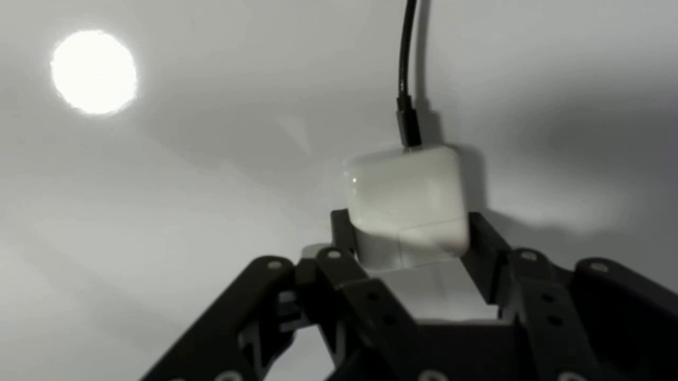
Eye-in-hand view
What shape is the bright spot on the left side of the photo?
The bright spot is round.
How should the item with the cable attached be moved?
Gently, without tugging the cable
the depth at the slim black connector at x=408, y=126? I need it in cm.
It's about 16.2 cm away.
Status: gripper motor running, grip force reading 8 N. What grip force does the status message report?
The status message reports a grip force of 8 N.
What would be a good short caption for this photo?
Robot gripper at work on a pale surface
